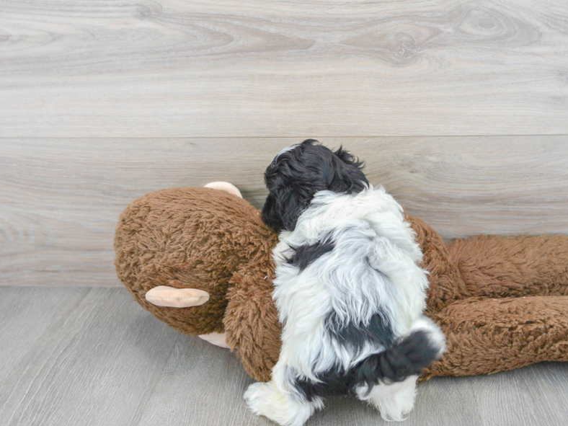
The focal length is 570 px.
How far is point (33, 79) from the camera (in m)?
0.762
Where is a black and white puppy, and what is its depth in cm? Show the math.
Pixel: (342, 291)
Edges: (326, 148), (357, 397)
Size in the image = sqrt((357 - 326)**2 + (397 - 148)**2) = 251 px
True size ~ 27.1 cm
Depth = focal length * true size / size in the image = 570 * 27.1 / 251 = 61.5 cm
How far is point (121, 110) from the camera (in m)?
0.770
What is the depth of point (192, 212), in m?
0.671
